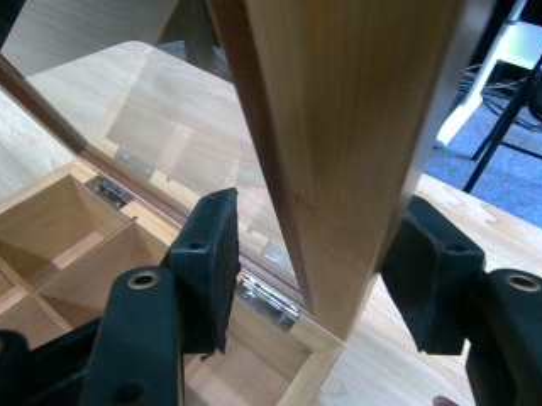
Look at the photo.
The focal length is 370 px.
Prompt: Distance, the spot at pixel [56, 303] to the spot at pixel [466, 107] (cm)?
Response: Looks like 176.7 cm.

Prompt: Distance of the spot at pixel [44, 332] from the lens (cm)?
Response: Close to 21.6 cm.

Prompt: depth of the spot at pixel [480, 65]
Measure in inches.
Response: 67.3 in.

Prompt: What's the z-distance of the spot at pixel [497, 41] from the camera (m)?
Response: Depth: 1.404 m.

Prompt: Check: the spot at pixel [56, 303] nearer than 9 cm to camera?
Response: No.

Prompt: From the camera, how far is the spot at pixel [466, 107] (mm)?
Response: Somewhere near 1602 mm.

